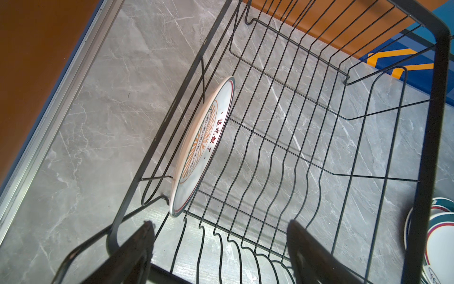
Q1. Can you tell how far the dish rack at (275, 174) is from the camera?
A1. Roughly 32 cm.

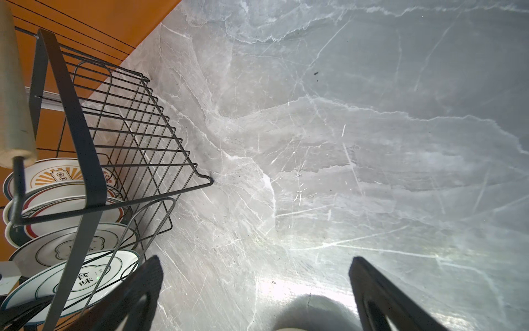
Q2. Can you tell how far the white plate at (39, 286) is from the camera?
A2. Roughly 31 cm.

